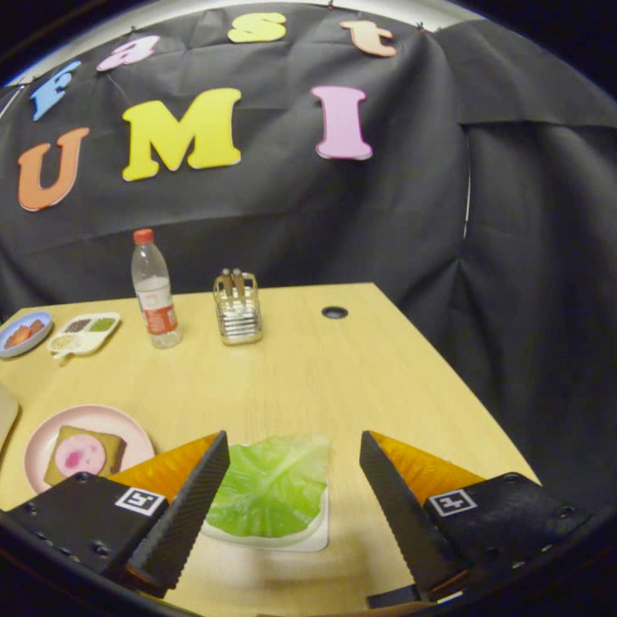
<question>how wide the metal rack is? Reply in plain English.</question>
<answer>The metal rack: about 0.076m.</answer>
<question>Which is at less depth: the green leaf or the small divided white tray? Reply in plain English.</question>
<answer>The green leaf, I think.</answer>
